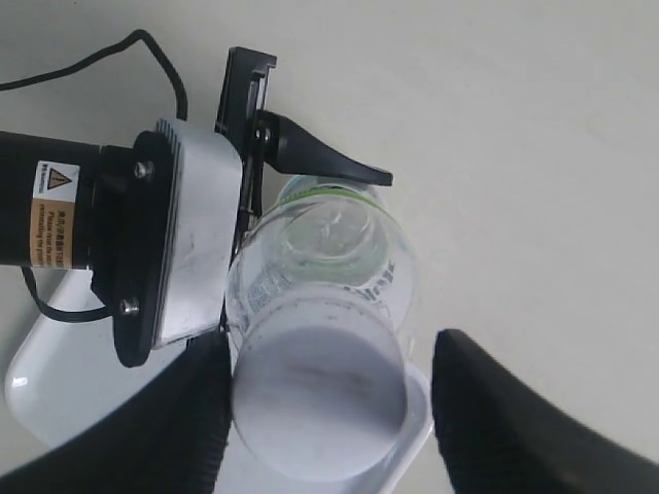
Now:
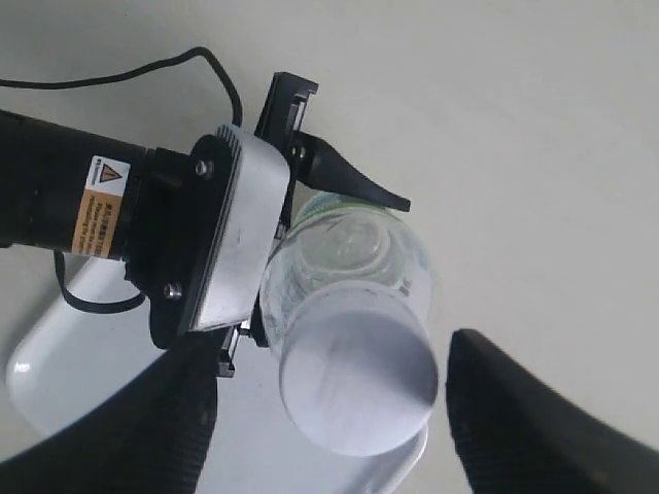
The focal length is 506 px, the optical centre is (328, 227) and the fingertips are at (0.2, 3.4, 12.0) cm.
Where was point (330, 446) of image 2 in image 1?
[296, 475]
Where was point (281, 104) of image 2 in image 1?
[238, 83]
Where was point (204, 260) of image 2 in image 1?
[158, 271]
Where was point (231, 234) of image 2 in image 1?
[182, 240]
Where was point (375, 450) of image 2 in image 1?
[345, 475]
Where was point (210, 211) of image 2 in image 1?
[158, 216]
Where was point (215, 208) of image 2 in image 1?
[162, 212]
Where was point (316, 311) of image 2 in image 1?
[269, 328]
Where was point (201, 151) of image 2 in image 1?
[140, 150]
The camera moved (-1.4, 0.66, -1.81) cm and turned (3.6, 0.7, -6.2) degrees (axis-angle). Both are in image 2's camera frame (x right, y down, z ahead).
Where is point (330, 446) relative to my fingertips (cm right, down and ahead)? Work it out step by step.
In image 1: (296, 475)
Lens distortion: small
Corrected for the turn = (296, 475) rotated by (-3.6, -0.7, 6.2) degrees = (259, 511)
Parallax in x = 259 - 330 = -71 px
Pixels from centre = 259 - 328 = -69 px
Depth = (focal length * move right - pixels from centre * move ahead) / parallax = (506 * (-1.4) - (-69) * (-1.81)) / (-71) = (-708.4 - 124.89) / (-71) = -833.29 / (-71) = 11.7 cm
Right of the camera = (x - centre x) * depth / focal length = (330 - 328) * 11.7 / 506 = 0.0 cm
Down from the camera = (y - centre y) * depth / focal length = (446 - 227) * 11.7 / 506 = 5.1 cm
From the fingertips = (right, down, depth) - fingertips = (0.0, 5.1, 11.7) - (0.2, 3.4, 12.0) = (-0.2, 1.7, -0.3) cm
Would the fingertips close on that exact spot? maybe
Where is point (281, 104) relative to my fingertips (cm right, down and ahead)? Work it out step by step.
In image 1: (238, 83)
Lens distortion: small
Corrected for the turn = (238, 83) rotated by (-3.6, -0.7, 6.2) degrees = (247, 107)
Parallax in x = 247 - 281 = -34 px
Pixels from centre = 247 - 328 = -81 px
Depth = (focal length * move right - pixels from centre * move ahead) / parallax = (506 * (-1.4) - (-81) * (-1.81)) / (-34) = (-708.4 - 146.61) / (-34) = -855.01 / (-34) = 25.1 cm
Right of the camera = (x - centre x) * depth / focal length = (281 - 328) * 25.1 / 506 = -2.3 cm
Down from the camera = (y - centre y) * depth / focal length = (104 - 227) * 25.1 / 506 = -6.1 cm
From the fingertips = (right, down, depth) - fingertips = (-2.3, -6.1, 25.1) - (0.2, 3.4, 12.0) = (-2.5, -9.5, 13.1) cm
Would the fingertips close on that exact spot? no
